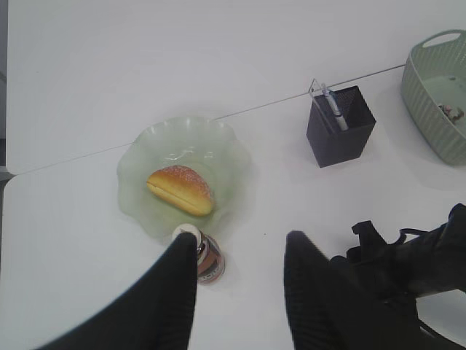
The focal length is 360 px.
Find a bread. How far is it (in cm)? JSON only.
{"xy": [177, 184], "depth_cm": 55.0}
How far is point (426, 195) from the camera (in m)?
0.572
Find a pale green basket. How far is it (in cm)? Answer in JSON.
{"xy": [434, 76], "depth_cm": 66.6}
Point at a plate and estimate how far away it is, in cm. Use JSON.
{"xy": [196, 142], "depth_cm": 63.1}
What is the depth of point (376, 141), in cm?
62.5
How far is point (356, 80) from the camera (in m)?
0.687
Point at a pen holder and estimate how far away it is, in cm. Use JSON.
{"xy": [333, 146], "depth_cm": 54.8}
